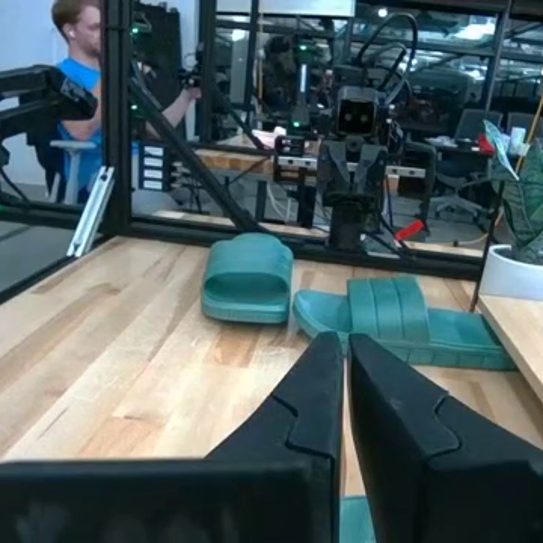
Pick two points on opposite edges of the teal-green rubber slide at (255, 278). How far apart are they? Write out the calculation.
Actual size ≈ 9.5 cm
Endpoints: (203, 274), (289, 281)
Apparent size = sqrt((289 - 203)^2 + (281 - 274)^2) = 86 px
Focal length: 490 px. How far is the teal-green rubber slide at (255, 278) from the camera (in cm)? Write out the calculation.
Distance from the camera = focal length * actual size / apparent size = 490 * 9.5 / 86 = 54.1 cm
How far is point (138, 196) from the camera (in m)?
0.850
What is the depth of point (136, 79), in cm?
69.8
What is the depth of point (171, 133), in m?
0.715
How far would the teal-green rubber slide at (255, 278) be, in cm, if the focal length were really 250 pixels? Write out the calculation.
Distance from the camera = focal length * actual size / apparent size = 250 * 9.5 / 86 = 27.6 cm
